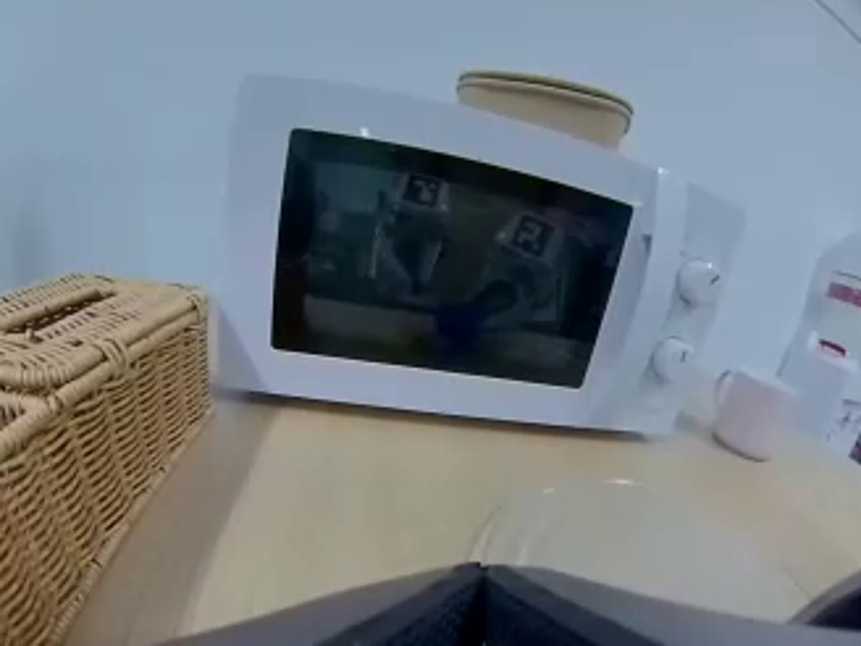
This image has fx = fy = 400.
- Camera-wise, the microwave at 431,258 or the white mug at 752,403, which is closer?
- the microwave
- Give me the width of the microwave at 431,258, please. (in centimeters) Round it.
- roughly 24cm
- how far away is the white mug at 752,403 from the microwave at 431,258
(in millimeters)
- roughly 399mm
